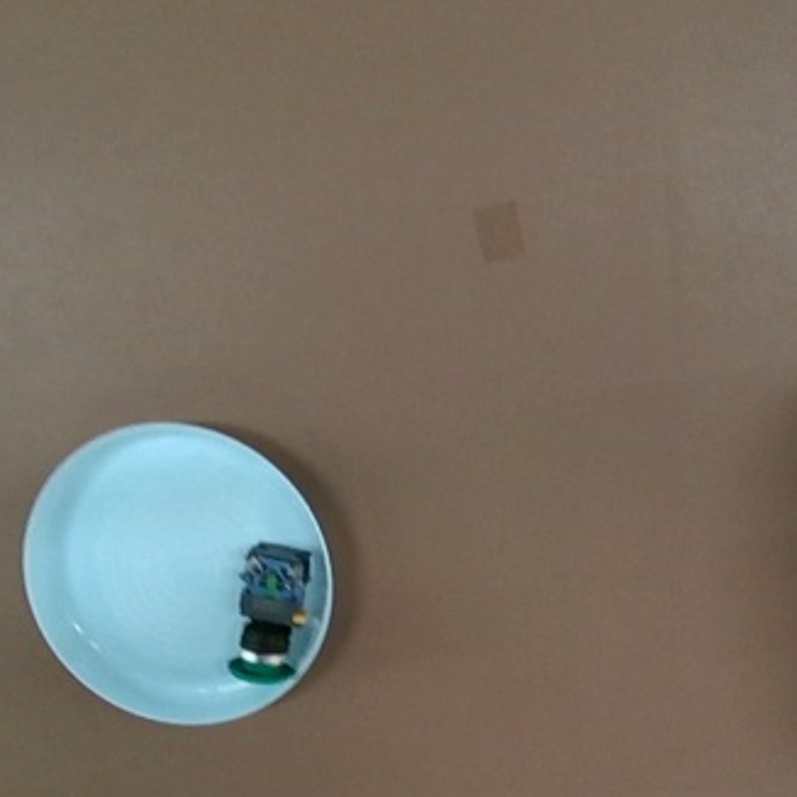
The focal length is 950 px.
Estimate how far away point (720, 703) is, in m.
0.581
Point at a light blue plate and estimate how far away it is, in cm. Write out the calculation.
Pixel: (140, 532)
Endpoints: (25, 573), (330, 573)
Size in the image = 330 − 25 = 305 px
True size ≈ 18.4 cm
Depth = focal length × true size / size in the image = 950 × 18.4 / 305 = 57.3 cm
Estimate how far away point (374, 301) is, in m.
0.535
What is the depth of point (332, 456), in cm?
55.7
